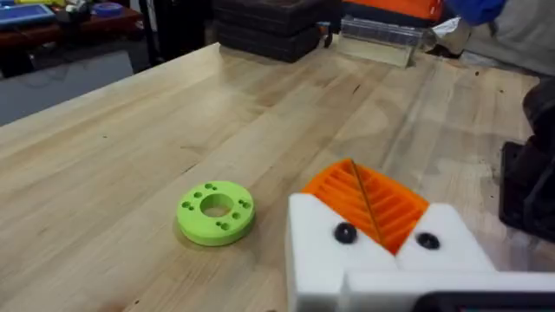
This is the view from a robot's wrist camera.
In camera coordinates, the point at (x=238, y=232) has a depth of 34.4 cm.
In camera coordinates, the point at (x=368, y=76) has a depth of 74.0 cm.
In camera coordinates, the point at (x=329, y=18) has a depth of 89.3 cm.
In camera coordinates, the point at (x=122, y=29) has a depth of 142.6 cm.
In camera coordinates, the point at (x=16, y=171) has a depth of 42.6 cm.
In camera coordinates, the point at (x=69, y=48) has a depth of 135.6 cm.
